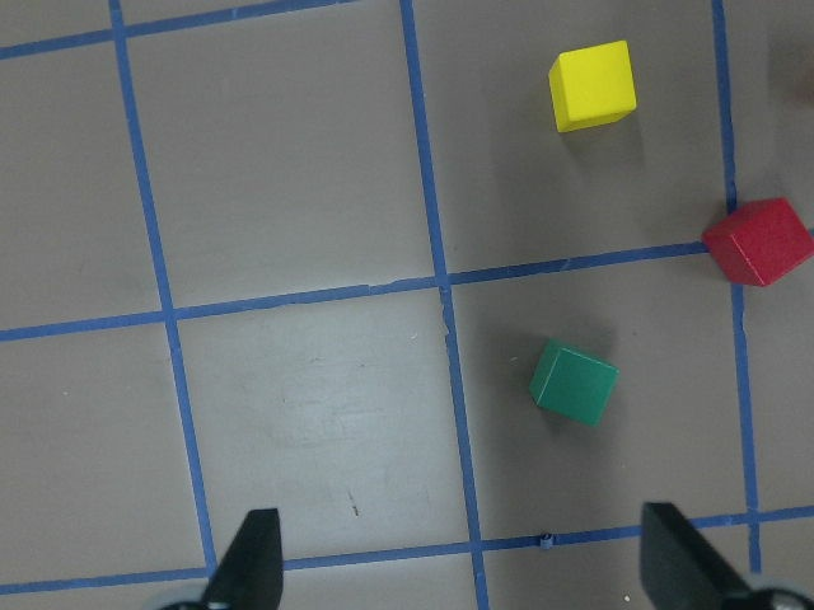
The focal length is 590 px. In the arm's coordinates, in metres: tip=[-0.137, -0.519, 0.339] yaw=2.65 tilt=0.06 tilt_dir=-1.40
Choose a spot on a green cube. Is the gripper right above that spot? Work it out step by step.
Green cube: at (572, 384)
Spot straight below the gripper: (444, 348)
Error right in the image ~ 0.097 m
Error up in the image ~ -0.023 m
Image right, in the arm's axes = (cos(yaw), sin(yaw)) = (cos(2.65), sin(2.65)) = (-0.882, 0.472)
Image up, in the arm's axes = (-sin(yaw), cos(yaw)) = (-0.472, -0.882)
Move = error right * image right + error up * image up = 0.097 * (-0.882, 0.472) + (-0.023) * (-0.472, -0.882) = (-0.075, 0.066) m
New position = tip + move = (-0.137, -0.519) + (-0.075, 0.066) = (-0.212, -0.453) m
Length of the move = sqrt((-0.075)**2 + 0.066**2) = 0.100 m
Lined up (within 0.02 m)? 0.100 >= 0.02, so no
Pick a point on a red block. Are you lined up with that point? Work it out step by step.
Red block: at (761, 242)
Spot straight below the gripper: (444, 348)
Error right in the image ~ 0.235 m
Error up in the image ~ 0.082 m
Image right, in the arm's axes = (cos(yaw), sin(yaw)) = (cos(2.65), sin(2.65)) = (-0.882, 0.472)
Image up, in the arm's axes = (-sin(yaw), cos(yaw)) = (-0.472, -0.882)
Move = error right * image right + error up * image up = 0.235 * (-0.882, 0.472) + 0.082 * (-0.472, -0.882) = (-0.246, 0.039) m
New position = tip + move = (-0.137, -0.519) + (-0.246, 0.039) = (-0.383, -0.480) m
Length of the move = sqrt((-0.246)**2 + 0.039**2) = 0.249 m
Lined up (within 0.02 m)? 0.249 >= 0.02, so no
